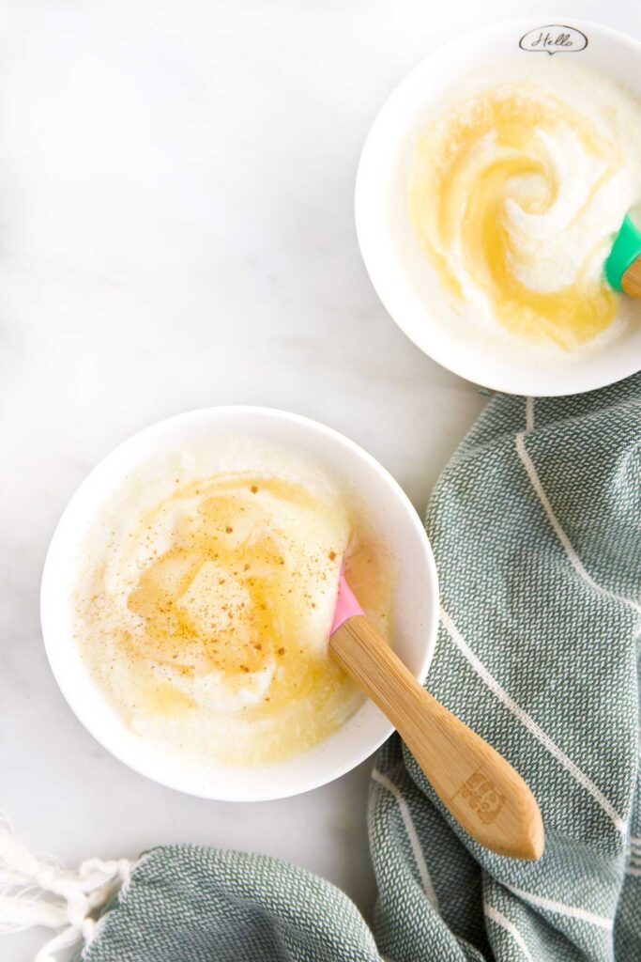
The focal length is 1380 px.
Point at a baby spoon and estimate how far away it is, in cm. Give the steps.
Location: (439, 738)
Opposite edges: (335, 609), (537, 857)
Size in the image = √((537 - 335)² + (857 - 609)²) = 320 px
True size ≈ 10.1 cm
Depth = focal length · true size / size in the image = 1380 · 10.1 / 320 = 43.6 cm
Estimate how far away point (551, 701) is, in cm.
49.4
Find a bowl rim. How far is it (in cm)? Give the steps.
Location: (72, 653)
Opposite edges: (107, 749), (355, 442)
Size in the image = √((355 - 107)² + (749 - 442)²) = 395 px
True size ≈ 13.2 cm
Depth = focal length · true size / size in the image = 1380 · 13.2 / 395 = 46.1 cm
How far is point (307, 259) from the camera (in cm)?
50.8
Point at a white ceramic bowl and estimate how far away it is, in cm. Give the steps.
Location: (404, 600)
Opposite edges: (96, 736), (385, 471)
Size in the image = √((385 - 96)² + (736 - 471)²) = 392 px
True size ≈ 13.3 cm
Depth = focal length · true size / size in the image = 1380 · 13.3 / 392 = 46.8 cm
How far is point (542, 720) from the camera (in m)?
0.493
